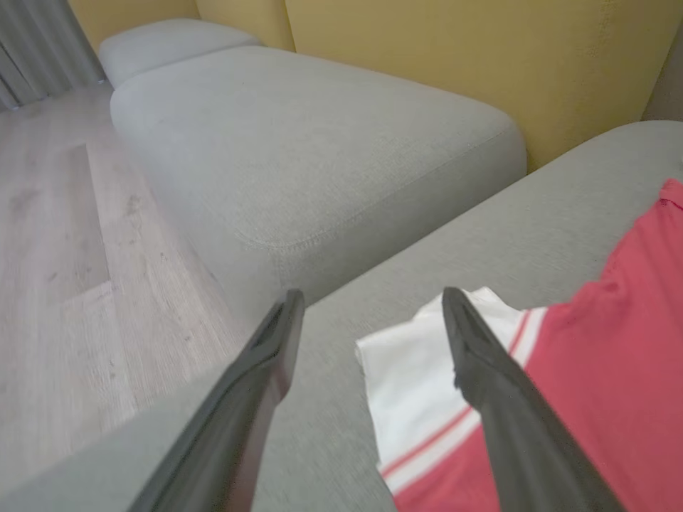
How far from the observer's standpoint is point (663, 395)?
0.179 m

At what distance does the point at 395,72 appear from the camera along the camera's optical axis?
89.8 cm

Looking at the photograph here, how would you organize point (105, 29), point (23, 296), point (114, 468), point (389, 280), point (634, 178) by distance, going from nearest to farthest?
point (114, 468), point (389, 280), point (634, 178), point (23, 296), point (105, 29)

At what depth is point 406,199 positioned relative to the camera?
489mm

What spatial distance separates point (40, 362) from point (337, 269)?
0.778 metres

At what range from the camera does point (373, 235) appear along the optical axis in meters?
0.467

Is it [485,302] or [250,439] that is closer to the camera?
[250,439]

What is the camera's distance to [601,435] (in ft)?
0.568

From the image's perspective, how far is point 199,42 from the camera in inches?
55.93

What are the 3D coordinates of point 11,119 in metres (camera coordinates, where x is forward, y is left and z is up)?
(2.298, 2.093, 0.866)

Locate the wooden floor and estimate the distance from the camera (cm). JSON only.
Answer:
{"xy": [7, 249], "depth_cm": 115.2}

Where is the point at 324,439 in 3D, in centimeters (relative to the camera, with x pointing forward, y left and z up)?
(21.4, 1.0, -11.5)

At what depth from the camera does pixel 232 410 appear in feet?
0.218

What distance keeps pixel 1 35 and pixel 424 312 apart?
3.394 m

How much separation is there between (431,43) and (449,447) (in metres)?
0.821

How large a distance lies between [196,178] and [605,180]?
0.574 m

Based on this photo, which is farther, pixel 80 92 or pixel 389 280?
pixel 80 92

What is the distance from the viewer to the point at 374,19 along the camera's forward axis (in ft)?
2.899

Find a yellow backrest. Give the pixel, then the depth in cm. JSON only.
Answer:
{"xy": [484, 57], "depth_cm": 66.0}
